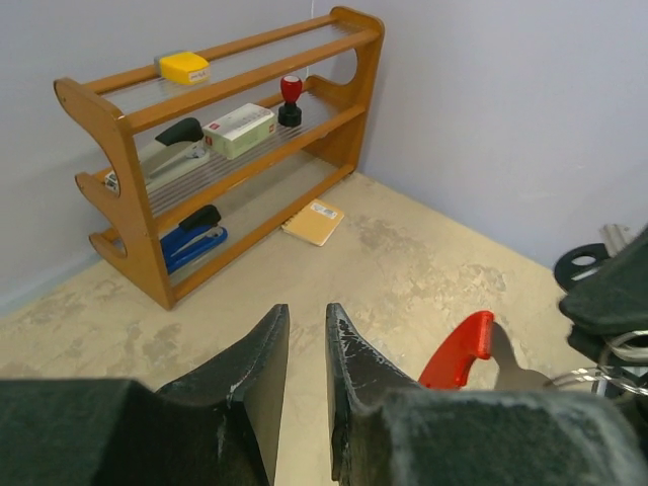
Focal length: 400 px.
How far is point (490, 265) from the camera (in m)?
0.716
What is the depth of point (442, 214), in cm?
84.3
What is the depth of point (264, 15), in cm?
70.0
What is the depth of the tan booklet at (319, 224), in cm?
76.9
